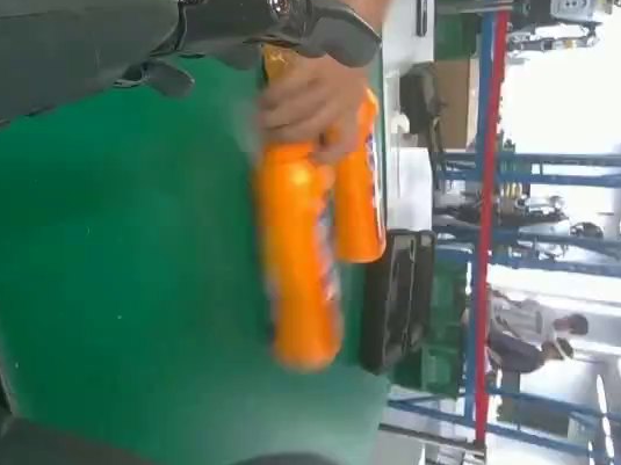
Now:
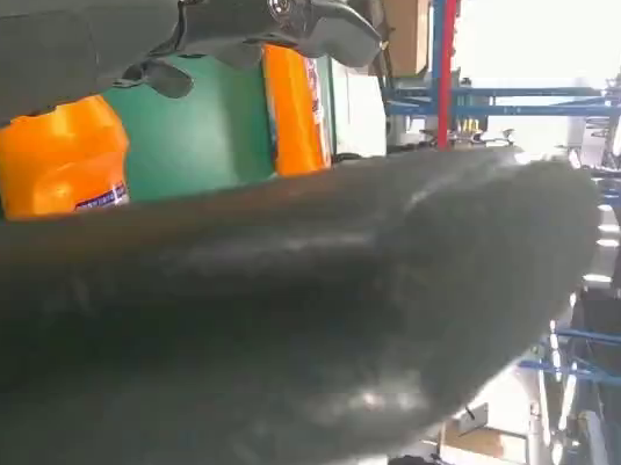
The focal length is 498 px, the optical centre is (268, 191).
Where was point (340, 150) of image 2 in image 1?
[392, 222]
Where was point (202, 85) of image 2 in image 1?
hidden
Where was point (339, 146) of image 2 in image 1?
[390, 217]
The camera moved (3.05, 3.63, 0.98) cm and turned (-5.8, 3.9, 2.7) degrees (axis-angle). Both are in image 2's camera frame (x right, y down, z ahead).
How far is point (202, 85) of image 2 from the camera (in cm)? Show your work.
Match in image 1: hidden, so can't triangulate
Estimated depth ≈ 51.4 cm
